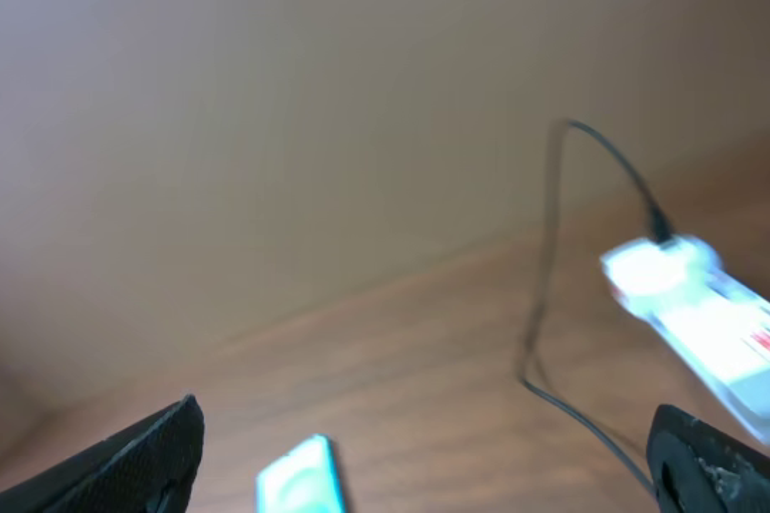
tool tip to the phone along axis: 198 mm
tool-frame planar end effector move to the phone: 108 mm to the left and 262 mm down
